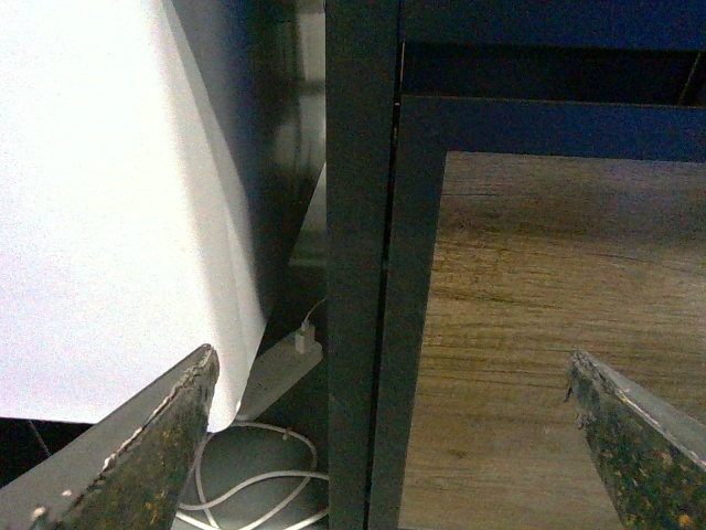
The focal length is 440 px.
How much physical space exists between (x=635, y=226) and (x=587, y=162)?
5.7 centimetres

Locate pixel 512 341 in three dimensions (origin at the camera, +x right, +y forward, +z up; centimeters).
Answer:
(11.6, 31.8, -5.2)

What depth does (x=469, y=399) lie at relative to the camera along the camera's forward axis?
14.08 inches

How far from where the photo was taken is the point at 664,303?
29.4 cm

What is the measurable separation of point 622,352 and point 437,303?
143mm

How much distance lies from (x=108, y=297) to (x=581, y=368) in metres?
0.26

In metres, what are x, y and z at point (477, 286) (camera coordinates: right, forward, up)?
(0.084, 0.295, -0.011)

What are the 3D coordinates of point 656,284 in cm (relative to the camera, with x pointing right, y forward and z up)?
(20.0, 28.7, -1.0)

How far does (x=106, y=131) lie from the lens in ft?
0.69

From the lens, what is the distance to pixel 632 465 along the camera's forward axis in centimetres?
7.9

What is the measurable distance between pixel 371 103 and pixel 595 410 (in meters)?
0.18

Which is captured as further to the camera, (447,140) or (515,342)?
(515,342)

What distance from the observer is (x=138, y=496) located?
0.07 meters

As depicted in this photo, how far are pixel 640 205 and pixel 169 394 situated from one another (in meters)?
0.28

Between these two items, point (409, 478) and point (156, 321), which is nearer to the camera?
point (156, 321)

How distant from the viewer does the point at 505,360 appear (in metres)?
0.33

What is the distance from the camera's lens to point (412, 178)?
0.798 feet

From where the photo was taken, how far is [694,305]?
294mm

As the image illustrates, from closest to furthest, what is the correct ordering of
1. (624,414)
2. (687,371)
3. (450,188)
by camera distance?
(624,414), (450,188), (687,371)

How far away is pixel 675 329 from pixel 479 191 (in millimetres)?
182

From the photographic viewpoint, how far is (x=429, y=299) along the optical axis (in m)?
0.30

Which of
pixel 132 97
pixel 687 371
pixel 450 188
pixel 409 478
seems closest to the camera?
pixel 132 97
